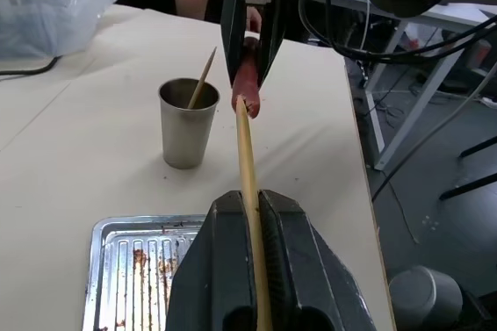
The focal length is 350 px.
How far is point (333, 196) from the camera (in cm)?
38.2
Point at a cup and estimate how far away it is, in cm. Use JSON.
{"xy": [185, 127], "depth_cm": 33.9}
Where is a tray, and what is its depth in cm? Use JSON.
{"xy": [139, 252], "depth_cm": 29.3}
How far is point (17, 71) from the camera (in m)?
0.474
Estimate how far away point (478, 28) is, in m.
0.302
